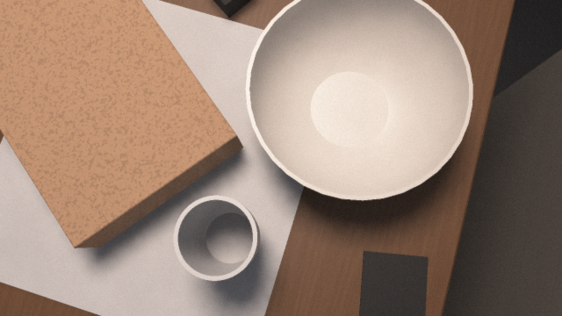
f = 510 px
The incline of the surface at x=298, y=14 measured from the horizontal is 76 degrees.
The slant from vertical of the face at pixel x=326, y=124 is 90 degrees.
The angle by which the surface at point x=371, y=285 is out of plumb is 90 degrees.
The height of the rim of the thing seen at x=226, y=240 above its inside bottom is 0.087 meters.
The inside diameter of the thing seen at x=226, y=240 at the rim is 0.053 meters.
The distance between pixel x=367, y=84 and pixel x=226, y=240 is 0.189 meters.
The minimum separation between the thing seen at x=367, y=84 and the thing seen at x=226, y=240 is 0.040 meters.
